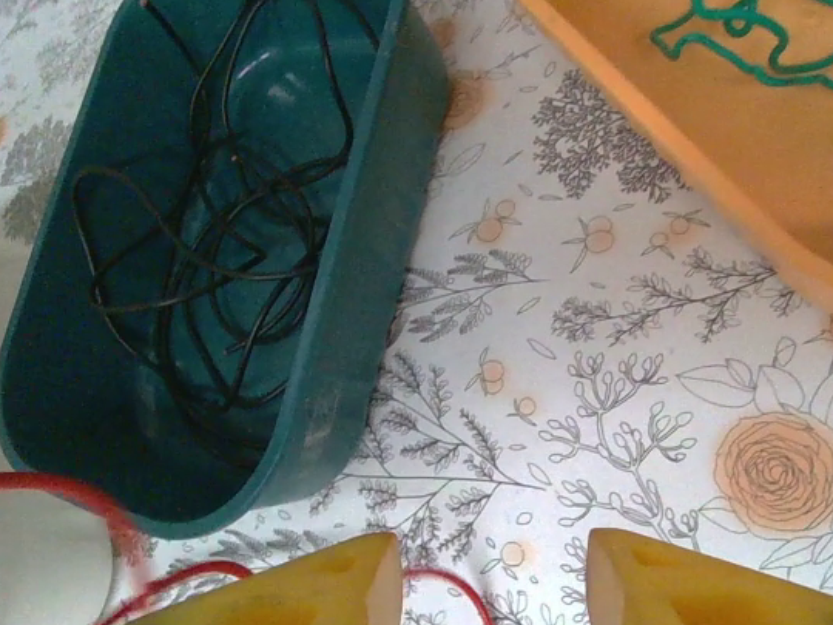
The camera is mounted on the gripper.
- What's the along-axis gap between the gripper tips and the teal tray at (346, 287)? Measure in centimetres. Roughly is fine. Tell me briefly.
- Approximately 13 cm.
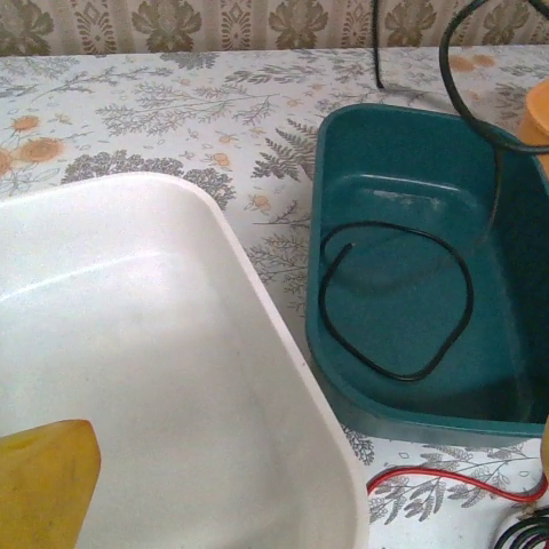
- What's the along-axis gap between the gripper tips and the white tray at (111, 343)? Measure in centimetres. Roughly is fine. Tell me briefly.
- Approximately 15 cm.
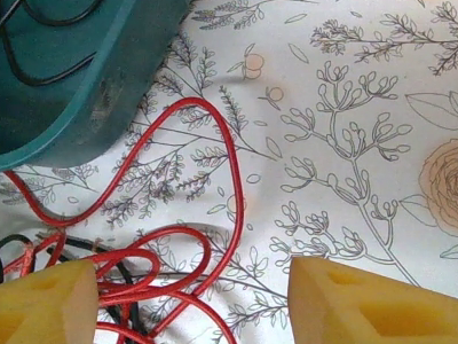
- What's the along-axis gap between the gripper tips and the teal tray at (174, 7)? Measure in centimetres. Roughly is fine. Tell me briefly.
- Approximately 15 cm.
